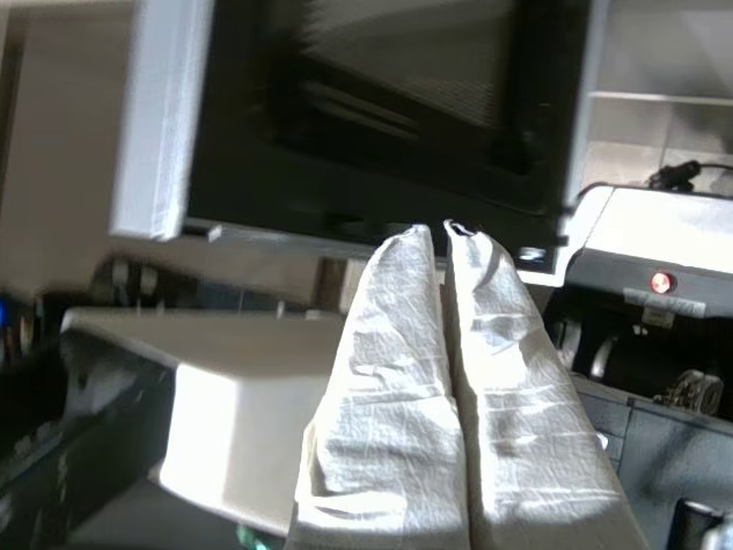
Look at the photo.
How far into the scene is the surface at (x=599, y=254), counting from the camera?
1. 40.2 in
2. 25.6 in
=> 1.
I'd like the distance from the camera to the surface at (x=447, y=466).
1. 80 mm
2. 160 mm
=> 1.
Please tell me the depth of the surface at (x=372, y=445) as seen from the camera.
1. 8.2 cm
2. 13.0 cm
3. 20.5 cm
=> 1.
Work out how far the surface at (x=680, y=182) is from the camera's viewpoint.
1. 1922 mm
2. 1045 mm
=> 2.
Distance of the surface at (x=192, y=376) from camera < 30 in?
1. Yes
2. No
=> 1.
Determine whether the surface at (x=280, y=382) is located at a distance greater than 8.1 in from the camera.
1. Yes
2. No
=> 1.
